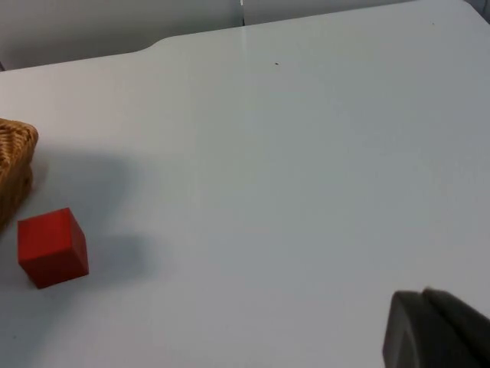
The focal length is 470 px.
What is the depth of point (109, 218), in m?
0.49
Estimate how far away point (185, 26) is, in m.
0.78
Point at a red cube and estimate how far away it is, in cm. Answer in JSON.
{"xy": [51, 248], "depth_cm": 41.5}
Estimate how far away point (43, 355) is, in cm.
39.7
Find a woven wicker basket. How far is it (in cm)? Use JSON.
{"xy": [17, 136], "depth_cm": 48.4}
